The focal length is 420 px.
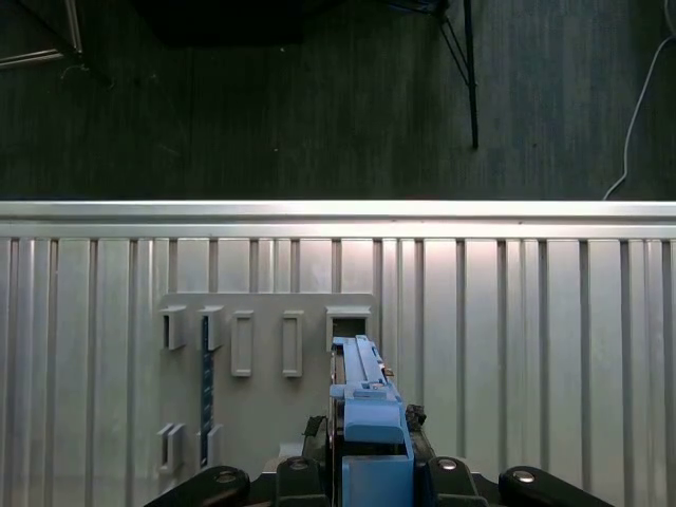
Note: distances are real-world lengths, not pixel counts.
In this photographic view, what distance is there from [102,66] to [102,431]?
1.22 meters

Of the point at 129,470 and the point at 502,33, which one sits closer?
the point at 129,470

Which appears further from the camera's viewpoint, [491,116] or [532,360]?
[491,116]

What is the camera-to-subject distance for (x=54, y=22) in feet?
4.01

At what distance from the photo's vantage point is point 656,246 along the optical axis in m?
0.40

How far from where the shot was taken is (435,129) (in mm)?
1219

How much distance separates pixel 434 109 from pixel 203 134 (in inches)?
26.90

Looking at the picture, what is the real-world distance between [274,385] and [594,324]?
0.31 metres

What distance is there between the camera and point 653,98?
122.7cm

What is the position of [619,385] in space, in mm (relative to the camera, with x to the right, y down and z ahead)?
(271, 120, 397)

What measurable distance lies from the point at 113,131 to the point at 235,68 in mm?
408

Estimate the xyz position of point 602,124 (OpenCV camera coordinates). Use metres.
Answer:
(0.786, -0.400, 1.223)

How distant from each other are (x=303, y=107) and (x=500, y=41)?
614mm

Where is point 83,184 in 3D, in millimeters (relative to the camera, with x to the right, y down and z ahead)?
(-749, -223, 1230)

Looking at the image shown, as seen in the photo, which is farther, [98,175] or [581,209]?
[98,175]

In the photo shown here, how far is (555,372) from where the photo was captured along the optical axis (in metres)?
0.40

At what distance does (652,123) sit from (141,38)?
154.1 centimetres

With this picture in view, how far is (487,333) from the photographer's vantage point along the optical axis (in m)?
0.40

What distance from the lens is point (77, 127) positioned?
123.7 centimetres

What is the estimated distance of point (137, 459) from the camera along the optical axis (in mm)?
397

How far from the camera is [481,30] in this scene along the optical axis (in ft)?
4.03
